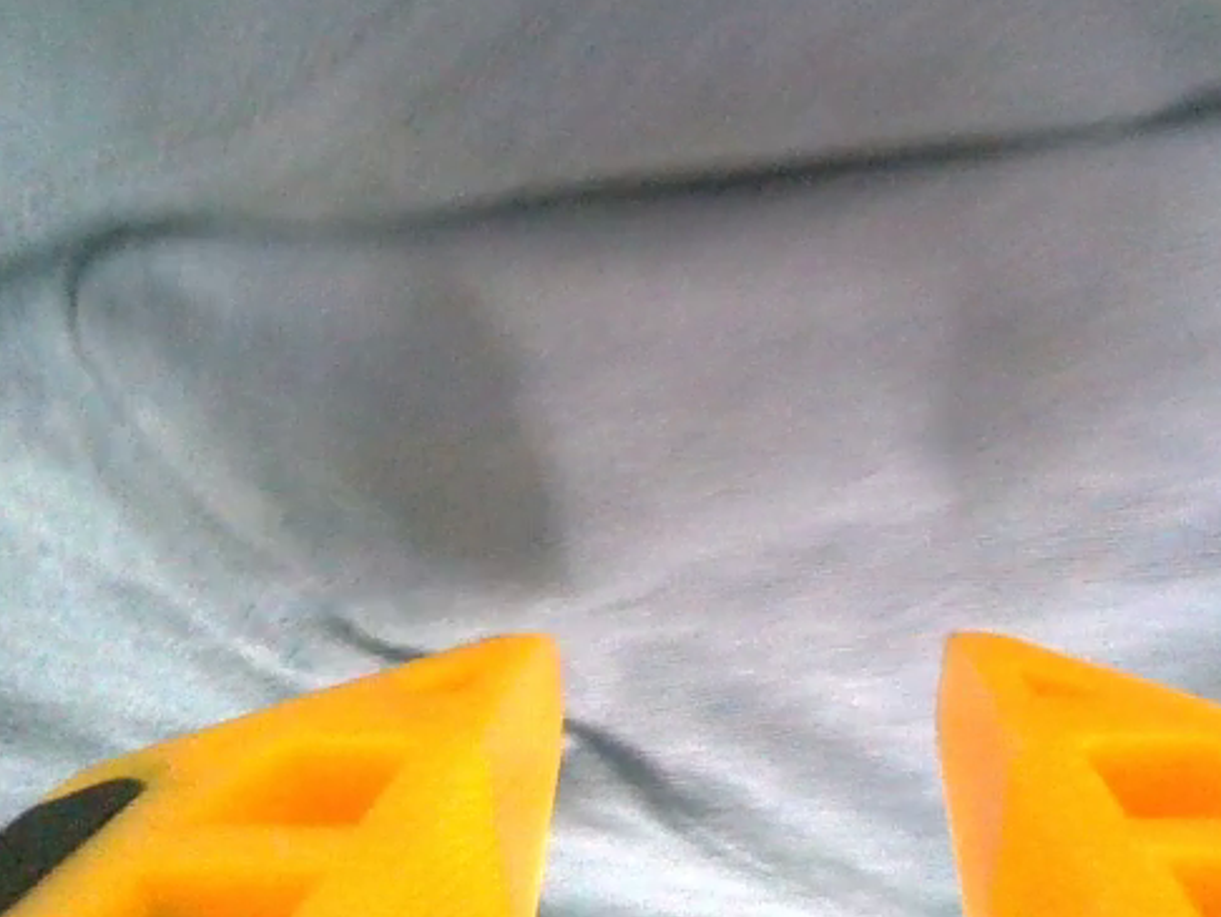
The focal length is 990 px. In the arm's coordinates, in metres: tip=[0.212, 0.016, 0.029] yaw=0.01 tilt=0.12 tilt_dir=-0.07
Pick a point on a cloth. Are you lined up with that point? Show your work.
Cloth: at (747, 204)
Going straight down, the gripper lands at: (725, 542)
Gap right in the image ≈ 0.002 m
Gap up in the image ≈ 0.041 m
Image right, in the arm's axes = (cos(yaw), sin(yaw)) = (cos(0.01), sin(0.01)) = (1.000, 0.010)
Image up, in the arm's axes = (-sin(yaw), cos(yaw)) = (-0.010, 1.000)
Move = gap right × image right + gap up × image up = 0.002 × (1.000, 0.010) + 0.041 × (-0.010, 1.000) = (0.002, 0.041) m
New position = tip + move = (0.212, 0.016) + (0.002, 0.041) = (0.214, 0.057) m
Distance to move = √(0.002² + 0.041²) = 0.041 m
Lined up (within 0.02 m)? 0.041 ≥ 0.02, so no
